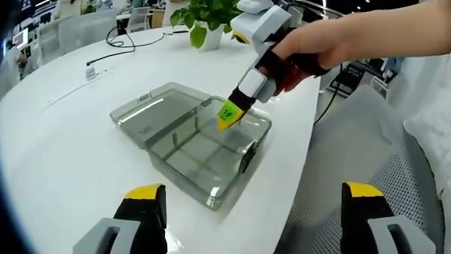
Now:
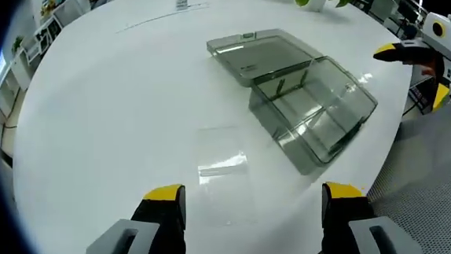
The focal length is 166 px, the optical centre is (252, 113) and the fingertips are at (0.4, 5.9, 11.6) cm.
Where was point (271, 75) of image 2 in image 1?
[161, 133]
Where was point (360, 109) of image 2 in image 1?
[255, 133]
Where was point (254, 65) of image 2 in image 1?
[149, 126]
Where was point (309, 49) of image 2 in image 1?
[198, 93]
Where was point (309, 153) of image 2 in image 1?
[205, 194]
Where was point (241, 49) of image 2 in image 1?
[140, 113]
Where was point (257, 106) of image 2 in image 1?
[157, 165]
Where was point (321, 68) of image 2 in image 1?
[212, 109]
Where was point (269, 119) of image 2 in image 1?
[169, 174]
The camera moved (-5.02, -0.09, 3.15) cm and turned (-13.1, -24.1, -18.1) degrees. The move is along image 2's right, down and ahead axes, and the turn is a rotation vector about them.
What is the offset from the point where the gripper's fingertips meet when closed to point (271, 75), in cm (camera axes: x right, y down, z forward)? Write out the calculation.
Same point in image 1: (161, 133)
Lens distortion: too large to triangulate
Estimated depth ≈ 19.8 cm
Right of the camera ≈ 2.4 cm
Down from the camera ≈ -4.7 cm
From the fingertips = (right, down, depth) − fingertips = (2.4, -4.7, 19.8) − (0.4, 5.9, 11.6) = (2.0, -10.6, 8.2) cm
If I closed now, would that point be between the fingertips? no
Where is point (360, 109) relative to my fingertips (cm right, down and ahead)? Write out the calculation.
Same point in image 1: (255, 133)
Lens distortion: too large to triangulate
Estimated depth ≈ 22.3 cm
Right of the camera ≈ 17.1 cm
Down from the camera ≈ -0.6 cm
From the fingertips = (right, down, depth) − fingertips = (17.1, -0.6, 22.3) − (0.4, 5.9, 11.6) = (16.7, -6.5, 10.7) cm
If I closed now, would that point be between the fingertips? no
